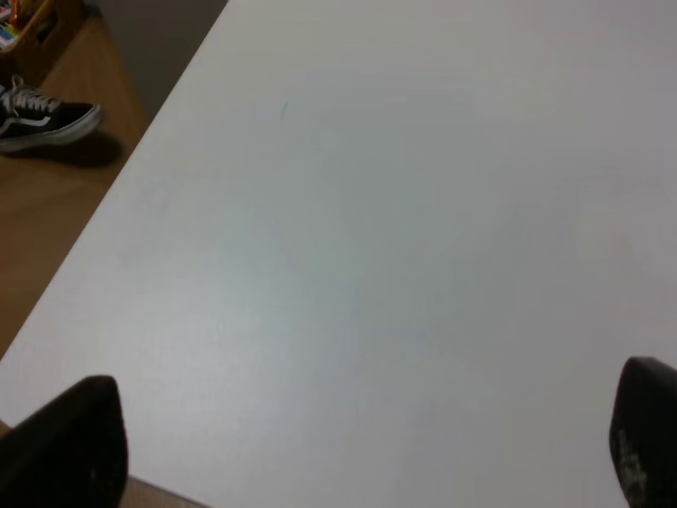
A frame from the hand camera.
- Distance from pixel column 47, row 323 to the black-and-white shoe near column 42, row 115? Write numbers in words.
- One thousand one hundred forty-three millimetres
- Checking: how far is the black-and-white shoe near column 42, row 115 from my camera right now? Write numbers in words.
- One thousand three hundred sixty-seven millimetres
- delta depth pixel column 504, row 73 vs pixel column 397, row 448? Write numbers in words.
- One hundred thirty millimetres
